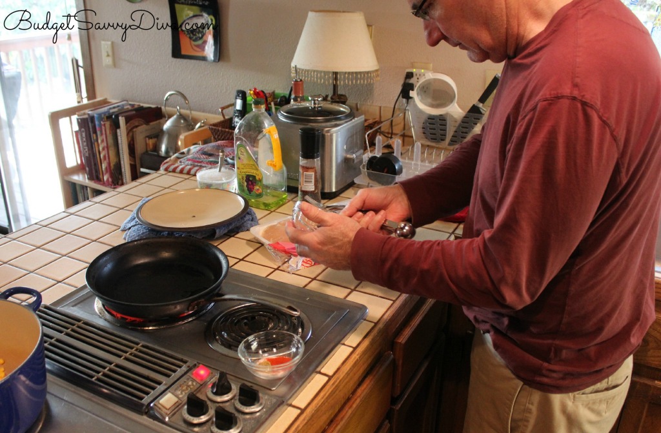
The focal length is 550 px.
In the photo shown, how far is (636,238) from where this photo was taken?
0.82 metres

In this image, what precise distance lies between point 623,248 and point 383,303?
1.41 feet

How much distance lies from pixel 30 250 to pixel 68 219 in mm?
170

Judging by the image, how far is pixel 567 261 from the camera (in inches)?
31.9

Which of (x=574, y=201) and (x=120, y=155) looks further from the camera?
(x=120, y=155)

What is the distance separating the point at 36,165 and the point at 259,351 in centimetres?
289

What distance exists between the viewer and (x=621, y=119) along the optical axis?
2.20 ft

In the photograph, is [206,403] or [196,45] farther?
[196,45]

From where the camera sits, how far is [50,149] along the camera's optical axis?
328 cm

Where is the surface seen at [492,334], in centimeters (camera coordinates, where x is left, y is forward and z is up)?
(-28, 96, -21)

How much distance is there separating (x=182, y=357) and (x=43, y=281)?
1.30 ft

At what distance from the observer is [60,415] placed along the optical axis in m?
0.77

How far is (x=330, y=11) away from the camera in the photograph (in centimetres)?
170

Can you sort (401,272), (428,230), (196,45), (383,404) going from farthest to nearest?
(196,45) → (428,230) → (383,404) → (401,272)

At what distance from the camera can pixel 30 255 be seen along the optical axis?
1164 millimetres

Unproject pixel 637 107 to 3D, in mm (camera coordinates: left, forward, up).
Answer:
(-381, 686, 135)

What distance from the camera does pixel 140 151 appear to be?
2354 millimetres

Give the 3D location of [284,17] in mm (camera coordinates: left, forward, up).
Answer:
(171, 2045, 735)

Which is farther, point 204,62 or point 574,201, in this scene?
point 204,62

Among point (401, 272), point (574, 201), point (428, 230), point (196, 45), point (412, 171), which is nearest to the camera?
point (574, 201)

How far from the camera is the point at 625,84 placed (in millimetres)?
678

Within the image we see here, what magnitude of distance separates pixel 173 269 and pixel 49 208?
2.59 metres

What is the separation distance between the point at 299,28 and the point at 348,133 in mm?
676
